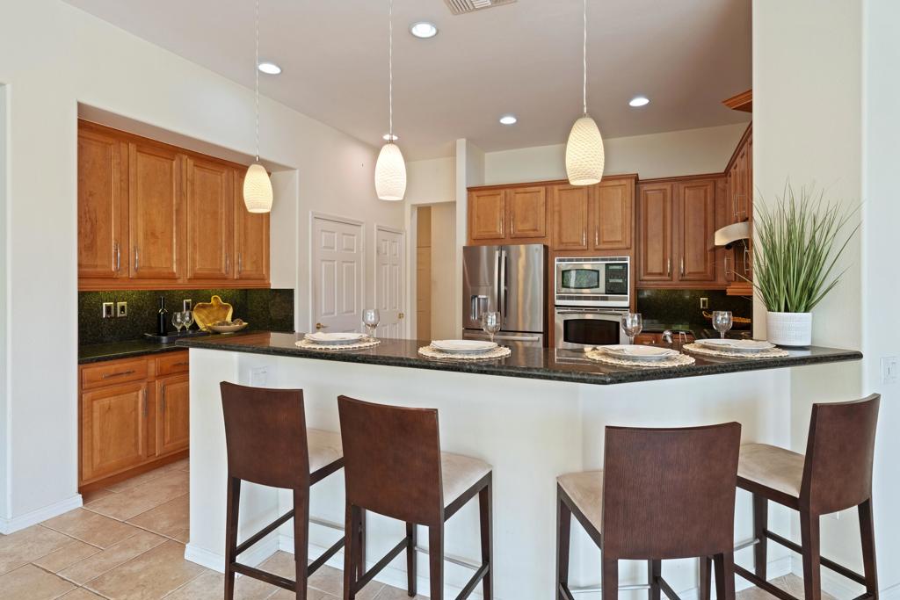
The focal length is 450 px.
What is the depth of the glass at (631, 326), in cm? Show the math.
Endpoints: (631, 312), (631, 344)
True size ≈ 14.3 cm
Size in the image = 344 - 312 = 32 px
Depth = focal length * true size / size in the image = 450 * 14.3 / 32 = 201.1 cm
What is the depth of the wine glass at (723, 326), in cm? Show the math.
Endpoints: (722, 310), (722, 338)
True size ≈ 13.6 cm
Size in the image = 338 - 310 = 28 px
Depth = focal length * true size / size in the image = 450 * 13.6 / 28 = 218.6 cm
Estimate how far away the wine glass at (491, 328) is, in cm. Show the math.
Endpoints: (491, 311), (491, 341)
True size ≈ 14.4 cm
Size in the image = 341 - 311 = 30 px
Depth = focal length * true size / size in the image = 450 * 14.4 / 30 = 216.0 cm
